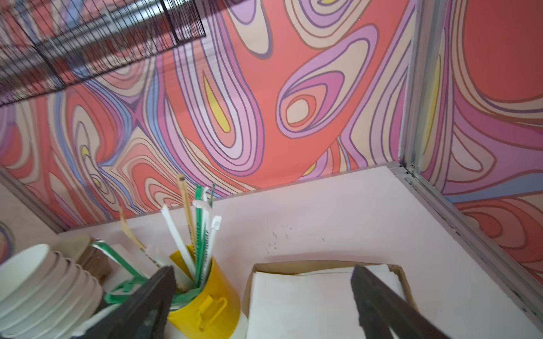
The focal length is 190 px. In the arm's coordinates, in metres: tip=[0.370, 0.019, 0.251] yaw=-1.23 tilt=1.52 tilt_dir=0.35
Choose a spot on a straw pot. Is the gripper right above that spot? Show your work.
Straw pot: at (206, 299)
Spot straight below the gripper: below the picture
Error right in the picture ~ -0.110 m
Error up in the picture ~ 0.077 m
Picture right, in the arm's axes = (cos(yaw), sin(yaw)) = (cos(-1.23), sin(-1.23)) = (0.334, -0.942)
Picture up, in the arm's axes = (-sin(yaw), cos(yaw)) = (0.942, 0.334)
Move = error right * picture right + error up * picture up = -0.110 * (0.334, -0.942) + 0.077 * (0.942, 0.334) = (0.036, 0.129) m
Target = tip + move = (0.370, 0.019) + (0.036, 0.129) = (0.406, 0.148) m
Length of the move = sqrt(0.036**2 + 0.129**2) = 0.134 m
Lined up (within 0.02 m)? 0.134 >= 0.02, so no
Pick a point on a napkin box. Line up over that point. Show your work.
Napkin box: at (308, 299)
Spot straight below the gripper: below the picture
Error right in the picture ~ 0.017 m
Error up in the picture ~ 0.092 m
Picture right, in the arm's axes = (cos(yaw), sin(yaw)) = (cos(-1.23), sin(-1.23)) = (0.334, -0.942)
Picture up, in the arm's axes = (-sin(yaw), cos(yaw)) = (0.942, 0.334)
Move = error right * picture right + error up * picture up = 0.017 * (0.334, -0.942) + 0.092 * (0.942, 0.334) = (0.092, 0.015) m
Target = tip + move = (0.370, 0.019) + (0.092, 0.015) = (0.462, 0.034) m
Length of the move = sqrt(0.092**2 + 0.015**2) = 0.093 m
Lined up before moving (within 0.02 m)? 0.093 >= 0.02, so no
